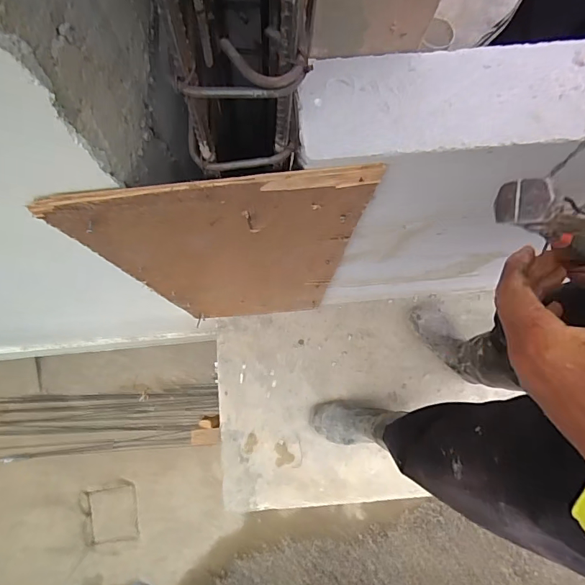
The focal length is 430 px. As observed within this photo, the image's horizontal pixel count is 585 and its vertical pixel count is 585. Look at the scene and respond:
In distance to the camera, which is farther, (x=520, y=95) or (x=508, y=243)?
(x=508, y=243)

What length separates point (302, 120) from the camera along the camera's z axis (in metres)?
0.369

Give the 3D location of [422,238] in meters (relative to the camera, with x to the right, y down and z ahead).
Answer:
(0.191, -0.080, 0.644)

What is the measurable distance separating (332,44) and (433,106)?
10.3 centimetres

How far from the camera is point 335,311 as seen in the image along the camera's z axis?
1.225m

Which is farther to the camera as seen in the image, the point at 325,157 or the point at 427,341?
the point at 427,341

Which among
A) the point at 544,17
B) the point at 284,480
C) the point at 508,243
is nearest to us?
the point at 508,243

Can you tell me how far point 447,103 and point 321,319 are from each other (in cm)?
87.0

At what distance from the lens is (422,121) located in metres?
0.372

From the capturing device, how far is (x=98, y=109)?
33.9 cm

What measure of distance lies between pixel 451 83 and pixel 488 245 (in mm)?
407

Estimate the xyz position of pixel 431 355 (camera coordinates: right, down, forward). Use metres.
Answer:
(0.368, 0.167, 1.182)

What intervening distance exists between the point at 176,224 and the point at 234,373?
2.469 ft

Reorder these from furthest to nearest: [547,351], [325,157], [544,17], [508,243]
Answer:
[544,17] → [508,243] → [325,157] → [547,351]

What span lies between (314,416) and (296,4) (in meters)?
1.004

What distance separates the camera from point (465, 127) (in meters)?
0.372

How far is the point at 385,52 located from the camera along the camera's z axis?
385 millimetres

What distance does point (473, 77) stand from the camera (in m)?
0.381

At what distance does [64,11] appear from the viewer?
0.278 meters

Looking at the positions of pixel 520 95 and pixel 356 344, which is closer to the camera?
pixel 520 95

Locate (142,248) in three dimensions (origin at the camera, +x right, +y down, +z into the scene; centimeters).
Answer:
(-19.0, -5.5, 53.2)

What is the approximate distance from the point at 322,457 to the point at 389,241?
70.6 centimetres

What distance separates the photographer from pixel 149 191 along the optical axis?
37.7cm
